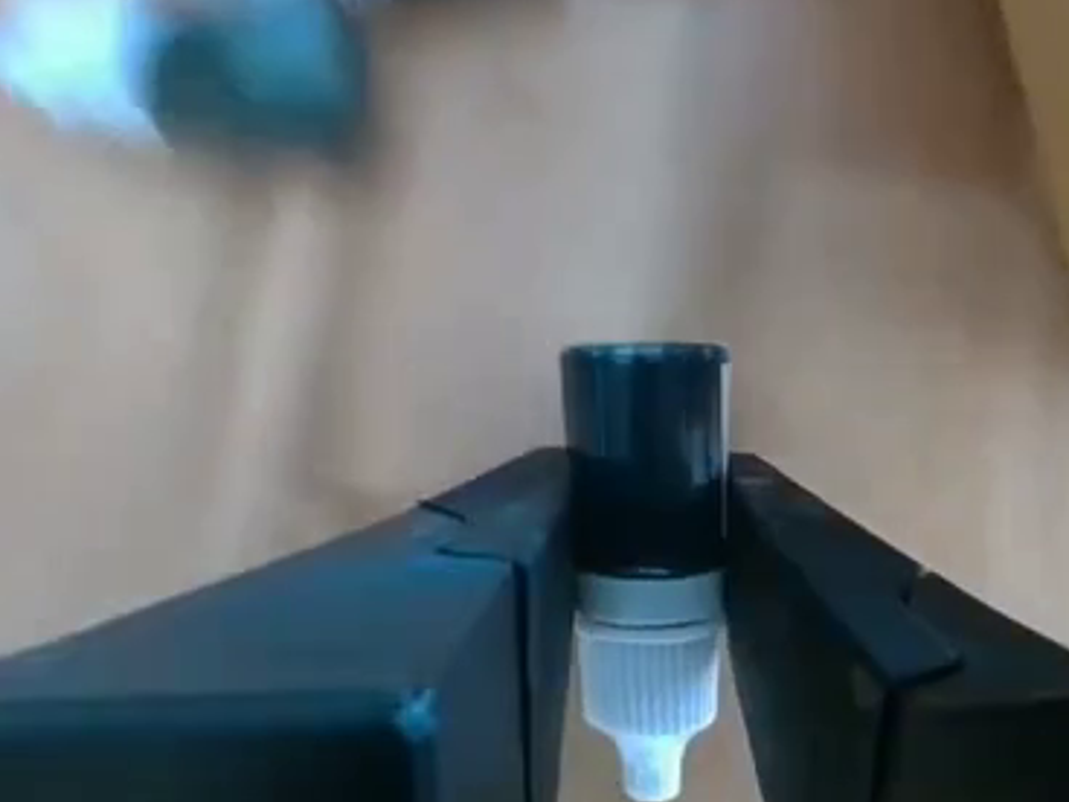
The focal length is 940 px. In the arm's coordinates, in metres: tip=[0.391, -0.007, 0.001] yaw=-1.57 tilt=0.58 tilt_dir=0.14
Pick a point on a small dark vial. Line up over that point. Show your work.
Small dark vial: pixel (646, 460)
Spot straight below the gripper: (652, 489)
Offset right in the picture ≈ -0.001 m
Offset up in the picture ≈ 0.002 m
Picture right, in the arm's axes = (cos(yaw), sin(yaw)) = (cos(-1.57), sin(-1.57)) = (0.001, -1.000)
Picture up, in the arm's axes = (-sin(yaw), cos(yaw)) = (1.000, 0.001)
Move = offset right · picture right + offset up · picture up = -0.001 · (0.001, -1.000) + 0.002 · (1.000, 0.001) = (0.002, 0.001) m
New position = tip + move = (0.391, -0.007) + (0.002, 0.001) = (0.393, -0.006) m
Distance to move = √(0.002² + 0.001²) = 0.002 m
Lined up to begin with (within 0.02 m)? 0.002 < 0.02, so yes
